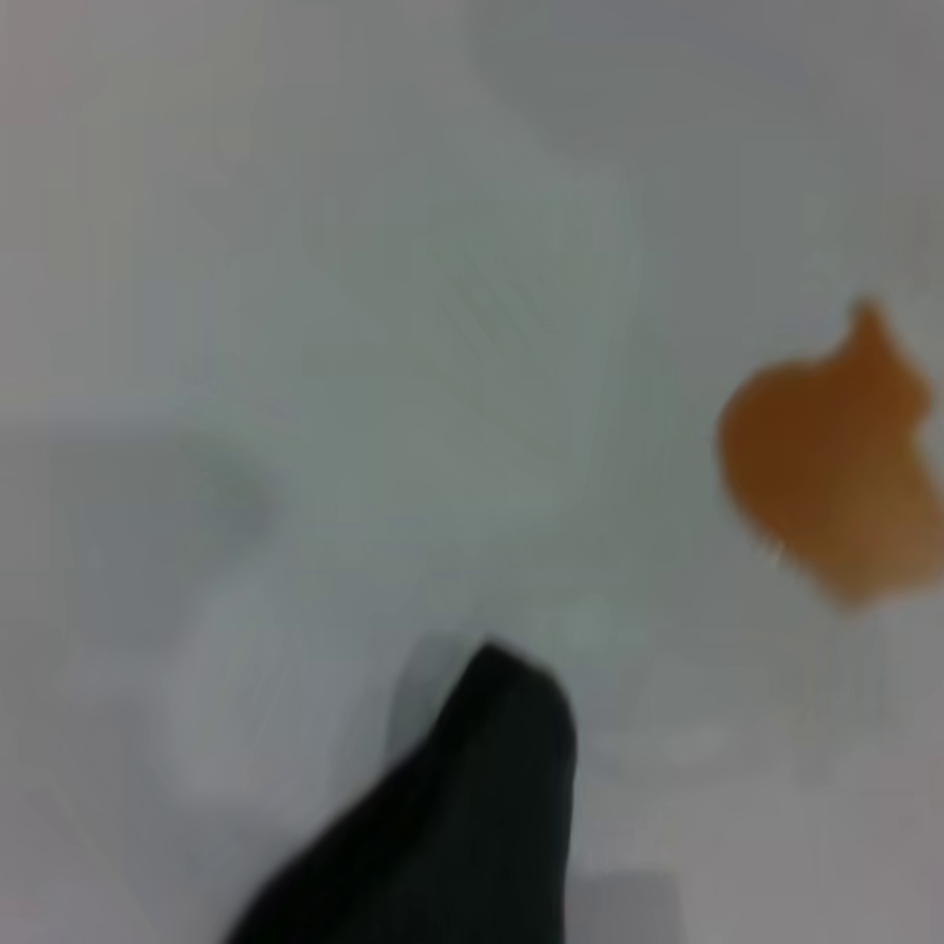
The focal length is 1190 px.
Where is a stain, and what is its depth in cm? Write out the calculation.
Pixel: (840, 472)
Edge pixels: (780, 362), (923, 586)
Apparent size = sqrt((923 - 780)^2 + (586 - 362)^2) = 266 px
Actual size ≈ 6.5 cm
Distance = focal length * actual size / apparent size = 1190 * 6.5 / 266 = 29.1 cm
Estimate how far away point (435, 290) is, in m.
0.29
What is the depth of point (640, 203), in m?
0.30
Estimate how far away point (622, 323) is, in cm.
29.6
